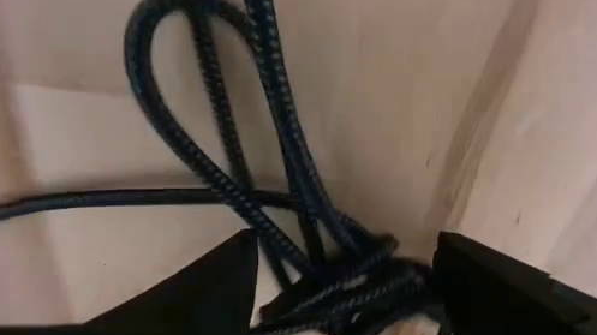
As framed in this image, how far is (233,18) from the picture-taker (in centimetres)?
9.8

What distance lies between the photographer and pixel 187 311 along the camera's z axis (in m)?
0.063

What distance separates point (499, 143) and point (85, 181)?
12.9 cm

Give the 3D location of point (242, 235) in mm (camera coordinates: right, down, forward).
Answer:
(-14, 17, 100)

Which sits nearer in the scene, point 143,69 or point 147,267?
point 143,69

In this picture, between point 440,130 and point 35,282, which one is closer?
point 440,130

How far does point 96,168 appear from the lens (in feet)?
0.406

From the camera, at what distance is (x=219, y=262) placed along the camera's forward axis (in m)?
0.083

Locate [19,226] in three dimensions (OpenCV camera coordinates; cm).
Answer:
(-9.5, 2.0, 13.6)

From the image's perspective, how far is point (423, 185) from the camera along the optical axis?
125 millimetres

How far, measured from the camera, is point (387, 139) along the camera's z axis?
0.117 metres

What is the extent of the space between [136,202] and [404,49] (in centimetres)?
9.3

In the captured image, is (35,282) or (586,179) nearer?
(586,179)

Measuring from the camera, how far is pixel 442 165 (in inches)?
4.76

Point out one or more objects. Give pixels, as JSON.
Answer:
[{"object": "bundled braided cable", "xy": [335, 282]}]

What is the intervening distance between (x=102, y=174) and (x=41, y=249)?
0.144 feet

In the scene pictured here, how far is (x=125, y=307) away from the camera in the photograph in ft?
0.212

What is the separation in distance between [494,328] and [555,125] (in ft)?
0.227
